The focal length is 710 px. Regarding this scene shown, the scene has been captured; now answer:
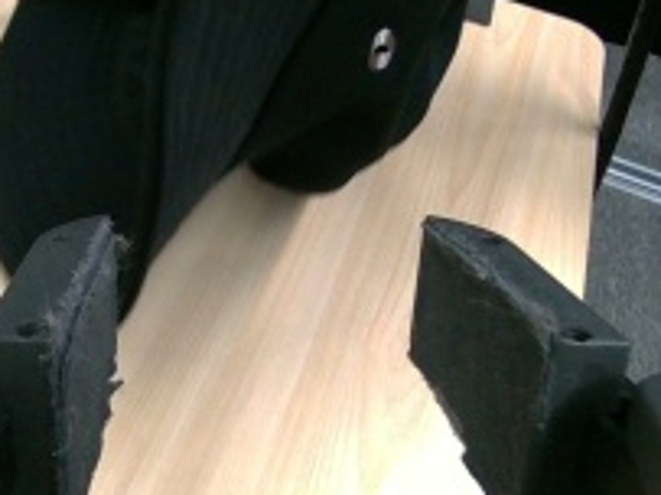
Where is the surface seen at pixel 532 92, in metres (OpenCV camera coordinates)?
(0.116, -0.092, 0.441)

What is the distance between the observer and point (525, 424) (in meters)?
0.08

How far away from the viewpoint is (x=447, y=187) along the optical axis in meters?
0.37

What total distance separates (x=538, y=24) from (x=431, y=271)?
16.97 inches

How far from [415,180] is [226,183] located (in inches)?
3.84

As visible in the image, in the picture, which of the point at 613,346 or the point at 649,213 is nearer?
the point at 613,346

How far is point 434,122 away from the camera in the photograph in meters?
0.40

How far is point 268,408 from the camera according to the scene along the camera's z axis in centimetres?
27.4

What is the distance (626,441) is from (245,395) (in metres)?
0.21

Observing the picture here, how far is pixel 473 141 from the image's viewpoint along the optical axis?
40.1 centimetres

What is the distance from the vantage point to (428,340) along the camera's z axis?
10.3 centimetres

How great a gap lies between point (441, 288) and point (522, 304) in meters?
0.02

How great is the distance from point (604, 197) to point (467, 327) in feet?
4.70

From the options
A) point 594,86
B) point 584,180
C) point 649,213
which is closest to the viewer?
point 584,180

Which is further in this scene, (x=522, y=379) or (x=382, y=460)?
(x=382, y=460)

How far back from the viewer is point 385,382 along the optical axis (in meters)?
0.29

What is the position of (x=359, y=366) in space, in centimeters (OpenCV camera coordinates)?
(1.0, 4.8, 29.6)

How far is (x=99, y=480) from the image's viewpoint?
0.24 metres

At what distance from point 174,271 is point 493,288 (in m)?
0.23

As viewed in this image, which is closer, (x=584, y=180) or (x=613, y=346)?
(x=613, y=346)

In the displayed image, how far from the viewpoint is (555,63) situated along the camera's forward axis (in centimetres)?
46.3

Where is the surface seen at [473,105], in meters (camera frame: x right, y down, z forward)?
(0.079, -0.081, 0.419)

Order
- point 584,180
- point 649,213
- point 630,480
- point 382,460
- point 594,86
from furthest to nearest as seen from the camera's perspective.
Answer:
point 649,213 → point 594,86 → point 584,180 → point 382,460 → point 630,480
